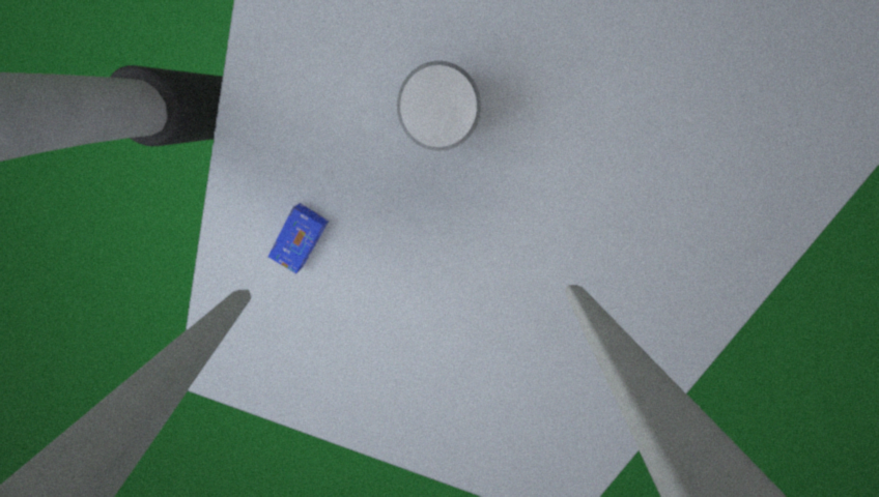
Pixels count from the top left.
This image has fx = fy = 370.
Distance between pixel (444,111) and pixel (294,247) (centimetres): 27
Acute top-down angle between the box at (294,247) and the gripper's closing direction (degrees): 56
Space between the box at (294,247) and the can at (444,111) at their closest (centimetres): 17
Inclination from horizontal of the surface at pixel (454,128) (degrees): 0
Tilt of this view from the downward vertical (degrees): 21
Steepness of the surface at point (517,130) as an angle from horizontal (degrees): 0
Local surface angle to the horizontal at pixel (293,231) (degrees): 0
